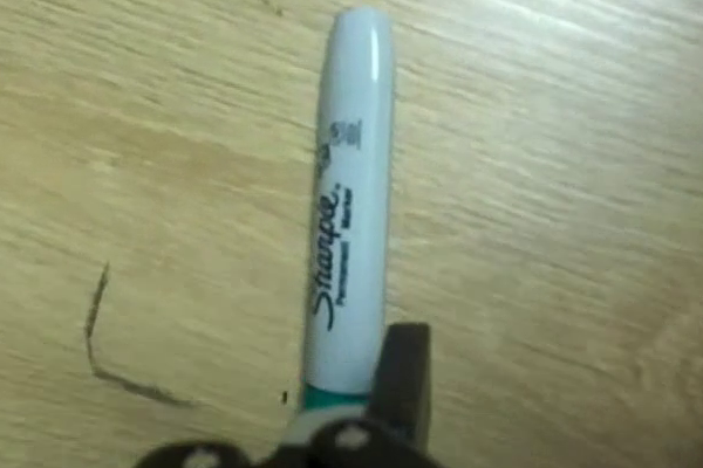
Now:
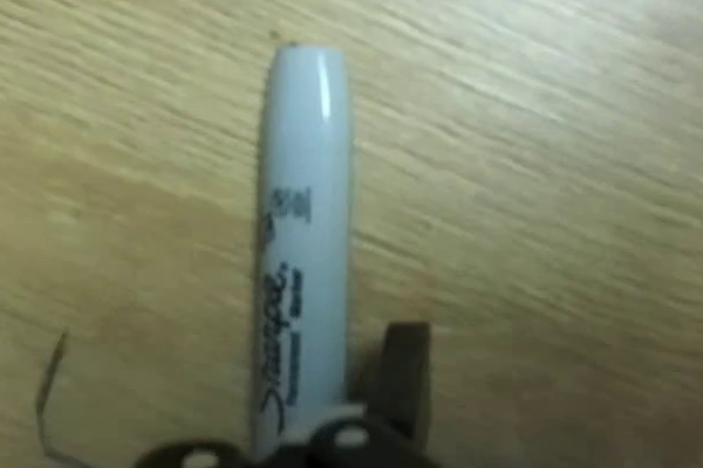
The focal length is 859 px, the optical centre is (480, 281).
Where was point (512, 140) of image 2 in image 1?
[469, 73]
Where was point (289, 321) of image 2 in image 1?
moved
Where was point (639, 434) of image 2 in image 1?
[604, 324]
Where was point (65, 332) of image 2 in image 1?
[106, 264]
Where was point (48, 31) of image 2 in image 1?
[86, 13]
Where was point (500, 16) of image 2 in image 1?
out of view
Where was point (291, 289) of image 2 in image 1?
moved
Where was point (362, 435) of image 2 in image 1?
on the gripper
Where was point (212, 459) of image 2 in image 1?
on the gripper
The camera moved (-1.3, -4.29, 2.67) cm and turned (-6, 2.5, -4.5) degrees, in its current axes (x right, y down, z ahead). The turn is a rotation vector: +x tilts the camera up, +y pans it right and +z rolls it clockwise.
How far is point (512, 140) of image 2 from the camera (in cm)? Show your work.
Same point in image 1: (469, 73)
Lens distortion: small
Without the rotation = (469, 73) rotated by (6, -2.5, 4.5) degrees = (451, -27)
Disparity in y = -27 - 140 = -167 px
Pixels from centre = -27 - 281 = -308 px
Depth = (focal length * move down - pixels from centre * move ahead) / disparity = (859 * (-4.29) - (-308) * 2.67) / (-167) = (-3685.11 - (-822.36)) / (-167) = -2862.75 / (-167) = 17.1 cm
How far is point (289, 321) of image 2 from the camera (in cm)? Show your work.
Same point in image 1: it moved, so can't triangulate
Depth by eye ~ 15.8 cm
